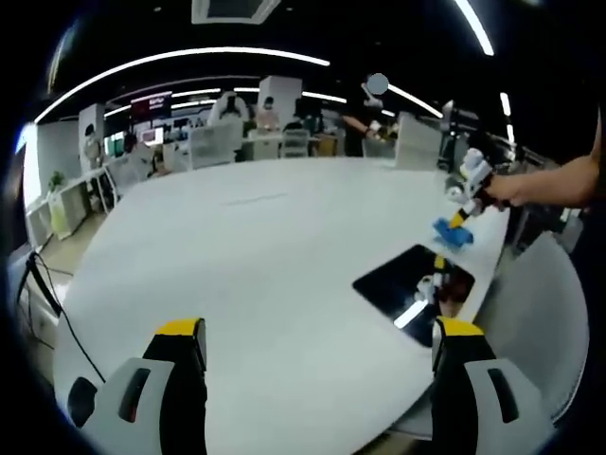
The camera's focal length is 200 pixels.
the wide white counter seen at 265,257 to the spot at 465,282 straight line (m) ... 0.38
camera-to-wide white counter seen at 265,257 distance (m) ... 0.35
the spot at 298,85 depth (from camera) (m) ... 4.07
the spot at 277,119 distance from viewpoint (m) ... 4.22
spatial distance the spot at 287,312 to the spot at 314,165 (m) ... 0.98
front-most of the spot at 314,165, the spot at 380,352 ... spot at 380,352
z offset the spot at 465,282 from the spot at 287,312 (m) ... 0.05
